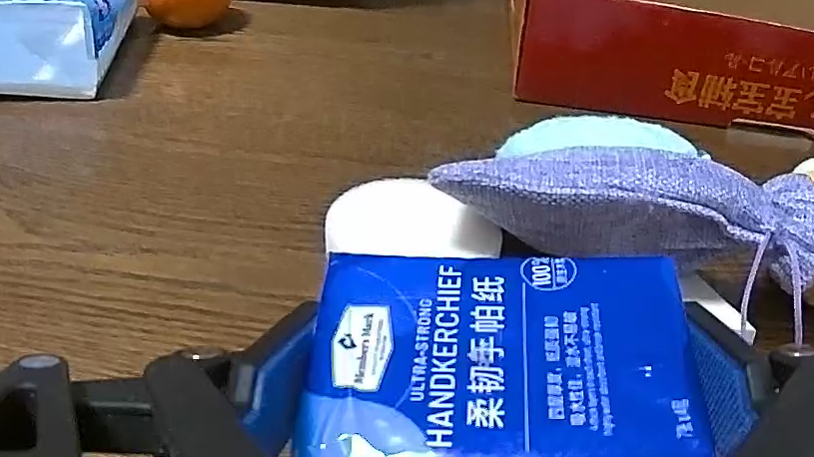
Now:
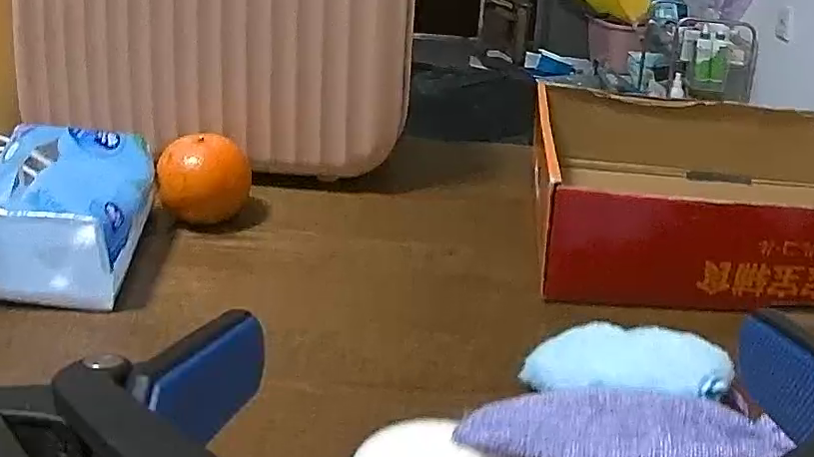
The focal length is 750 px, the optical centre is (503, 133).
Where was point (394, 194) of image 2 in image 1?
[372, 9]
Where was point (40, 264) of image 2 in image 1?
[27, 55]
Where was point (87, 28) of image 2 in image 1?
out of view
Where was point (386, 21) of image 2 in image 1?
out of view
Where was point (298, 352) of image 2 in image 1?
[275, 131]
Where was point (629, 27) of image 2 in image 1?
out of view
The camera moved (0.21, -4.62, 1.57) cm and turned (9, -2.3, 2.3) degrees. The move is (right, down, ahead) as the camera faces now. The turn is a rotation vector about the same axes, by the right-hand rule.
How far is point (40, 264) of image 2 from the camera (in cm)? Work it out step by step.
Same point in image 1: (27, 55)
Lens distortion: too large to triangulate
Depth by eye ≈ 32.4 cm
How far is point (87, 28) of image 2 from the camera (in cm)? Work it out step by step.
Same point in image 1: out of view, so can't triangulate
Depth by eye ≈ 46.6 cm
